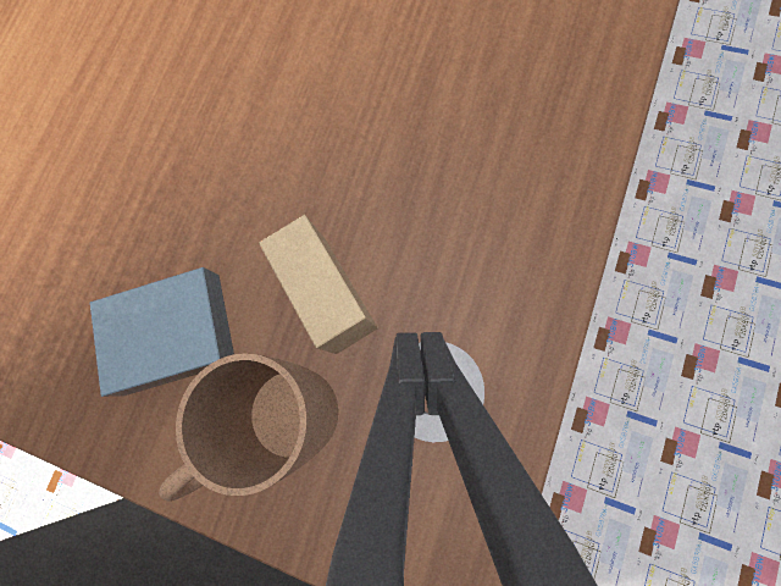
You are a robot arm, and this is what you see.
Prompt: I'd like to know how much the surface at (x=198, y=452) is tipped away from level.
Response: about 90°

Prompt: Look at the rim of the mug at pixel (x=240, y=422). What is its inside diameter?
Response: about 65 mm

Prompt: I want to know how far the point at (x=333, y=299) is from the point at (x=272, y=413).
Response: about 100 mm

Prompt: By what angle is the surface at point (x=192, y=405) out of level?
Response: about 89°

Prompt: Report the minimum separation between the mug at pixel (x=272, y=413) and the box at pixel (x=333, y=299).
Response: about 15 mm

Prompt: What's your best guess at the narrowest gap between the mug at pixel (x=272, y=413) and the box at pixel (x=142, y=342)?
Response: about 25 mm

